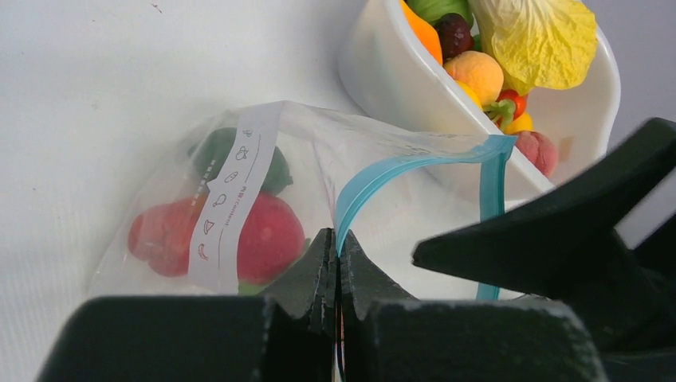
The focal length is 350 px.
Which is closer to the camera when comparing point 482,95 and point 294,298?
point 294,298

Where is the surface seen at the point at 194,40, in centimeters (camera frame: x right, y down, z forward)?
(-15.6, -16.2, 36.2)

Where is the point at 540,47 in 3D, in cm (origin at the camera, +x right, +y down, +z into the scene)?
(22.6, -16.9, 39.2)

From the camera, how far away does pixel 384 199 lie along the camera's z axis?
0.410 metres

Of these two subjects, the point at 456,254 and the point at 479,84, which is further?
the point at 479,84

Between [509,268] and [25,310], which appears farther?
[25,310]

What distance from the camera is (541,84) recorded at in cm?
40.7

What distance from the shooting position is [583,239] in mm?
162

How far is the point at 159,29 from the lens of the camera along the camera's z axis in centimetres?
34.9

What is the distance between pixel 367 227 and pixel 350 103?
155 mm

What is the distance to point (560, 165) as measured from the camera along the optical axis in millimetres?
418

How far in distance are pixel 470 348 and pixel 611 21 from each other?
35.21 inches

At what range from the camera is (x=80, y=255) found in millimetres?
283

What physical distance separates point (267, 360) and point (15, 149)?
1.182 ft

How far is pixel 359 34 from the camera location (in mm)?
350

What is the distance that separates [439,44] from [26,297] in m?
0.446

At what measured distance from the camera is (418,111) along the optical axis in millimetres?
360

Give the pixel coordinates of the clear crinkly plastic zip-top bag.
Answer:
(320, 142)
